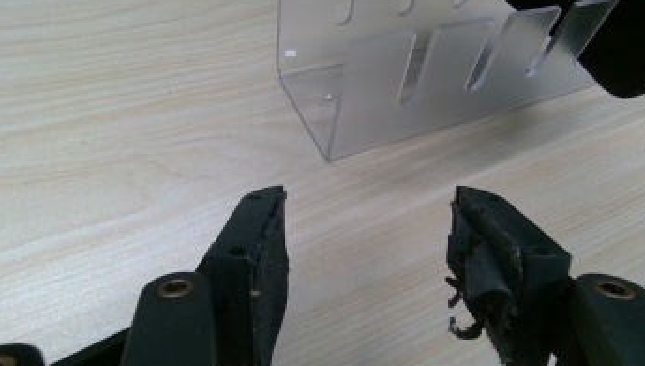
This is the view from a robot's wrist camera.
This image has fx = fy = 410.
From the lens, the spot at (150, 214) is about 17.1cm away.
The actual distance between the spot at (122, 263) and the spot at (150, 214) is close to 2.3cm.
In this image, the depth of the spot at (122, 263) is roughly 15.7cm.
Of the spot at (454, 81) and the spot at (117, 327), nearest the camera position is the spot at (117, 327).
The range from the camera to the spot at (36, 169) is 17.7cm.
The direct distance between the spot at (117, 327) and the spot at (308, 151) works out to 10.9cm.
